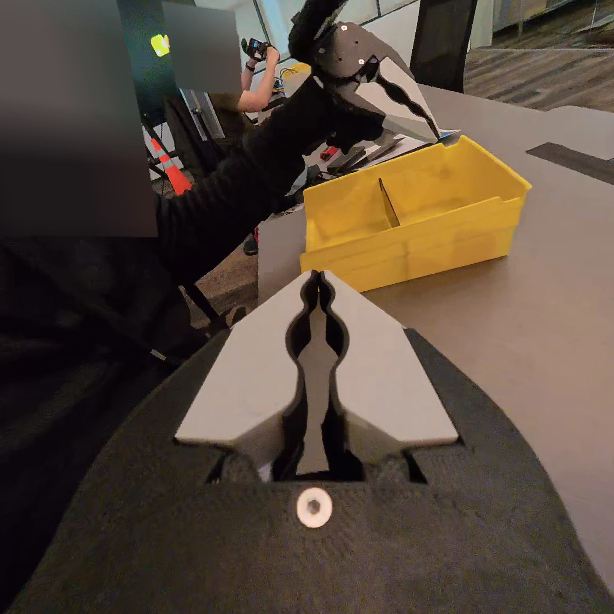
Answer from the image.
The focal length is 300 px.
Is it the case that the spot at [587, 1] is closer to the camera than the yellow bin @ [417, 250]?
No.
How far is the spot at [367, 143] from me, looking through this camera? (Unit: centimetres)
The depth is 95.9 centimetres.
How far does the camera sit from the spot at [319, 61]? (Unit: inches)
Around 11.8 inches.
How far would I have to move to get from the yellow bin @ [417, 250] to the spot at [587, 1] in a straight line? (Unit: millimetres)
It comes to 6065 millimetres.
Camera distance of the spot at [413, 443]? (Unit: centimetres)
That's 6.3 centimetres.
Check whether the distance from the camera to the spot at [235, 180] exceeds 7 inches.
Yes.
